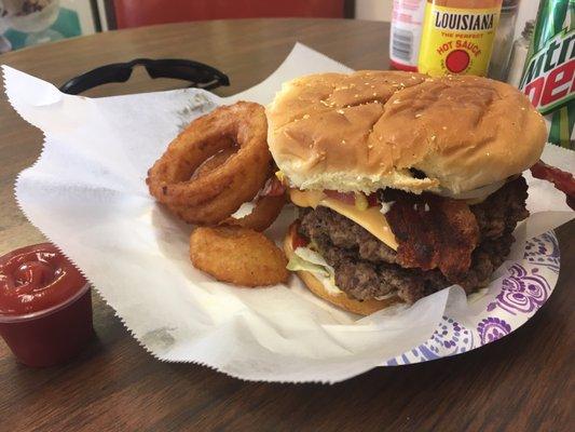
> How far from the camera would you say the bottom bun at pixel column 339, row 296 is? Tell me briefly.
About 0.370 meters.
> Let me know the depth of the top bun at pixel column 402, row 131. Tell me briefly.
It's roughly 0.348 meters from the lens.
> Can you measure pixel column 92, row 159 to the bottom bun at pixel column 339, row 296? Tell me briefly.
They're about 0.147 meters apart.
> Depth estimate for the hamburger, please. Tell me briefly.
About 0.344 meters.
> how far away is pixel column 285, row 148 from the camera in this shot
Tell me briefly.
Estimated at 0.360 meters.
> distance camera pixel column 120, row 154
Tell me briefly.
It's 0.440 meters away.
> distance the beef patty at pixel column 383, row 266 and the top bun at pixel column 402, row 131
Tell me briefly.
It's about 0.060 meters.
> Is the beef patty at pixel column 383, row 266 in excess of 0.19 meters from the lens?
yes
